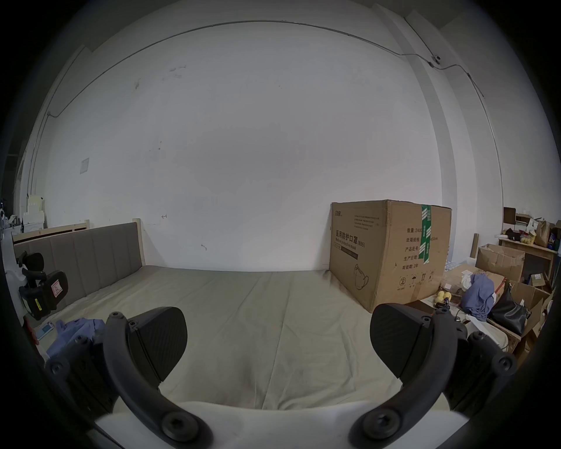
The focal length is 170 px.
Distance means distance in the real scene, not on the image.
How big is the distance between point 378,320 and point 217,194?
1.16 meters

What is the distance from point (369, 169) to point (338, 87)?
782 mm

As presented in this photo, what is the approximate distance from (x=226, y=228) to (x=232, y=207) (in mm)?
148

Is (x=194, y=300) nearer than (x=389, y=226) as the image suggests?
No

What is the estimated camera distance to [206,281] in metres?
0.92

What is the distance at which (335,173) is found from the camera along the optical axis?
1135 mm

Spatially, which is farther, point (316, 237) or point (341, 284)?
point (316, 237)

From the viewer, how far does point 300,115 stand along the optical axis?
1069 millimetres

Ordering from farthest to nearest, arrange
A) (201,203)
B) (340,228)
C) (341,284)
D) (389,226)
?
(201,203), (340,228), (341,284), (389,226)

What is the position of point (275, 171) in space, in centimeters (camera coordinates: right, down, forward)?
(-3.4, -36.9, 110.4)

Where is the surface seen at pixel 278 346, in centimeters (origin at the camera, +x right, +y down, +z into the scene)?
(-0.8, 39.8, 44.9)

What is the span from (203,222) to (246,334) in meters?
0.84

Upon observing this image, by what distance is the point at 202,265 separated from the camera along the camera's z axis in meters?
1.13

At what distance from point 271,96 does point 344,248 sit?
4.043 ft

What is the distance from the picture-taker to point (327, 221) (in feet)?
3.84

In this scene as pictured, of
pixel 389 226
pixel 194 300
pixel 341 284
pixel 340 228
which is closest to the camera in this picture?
pixel 389 226

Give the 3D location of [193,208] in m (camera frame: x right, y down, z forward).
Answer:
(-0.624, -0.120, 1.083)

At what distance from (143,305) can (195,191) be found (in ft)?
2.67

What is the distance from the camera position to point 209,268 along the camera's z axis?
3.720 ft

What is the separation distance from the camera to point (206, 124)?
1.02 metres

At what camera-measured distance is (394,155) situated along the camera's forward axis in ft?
3.75

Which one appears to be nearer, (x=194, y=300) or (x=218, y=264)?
(x=194, y=300)

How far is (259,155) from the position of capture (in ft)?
3.55
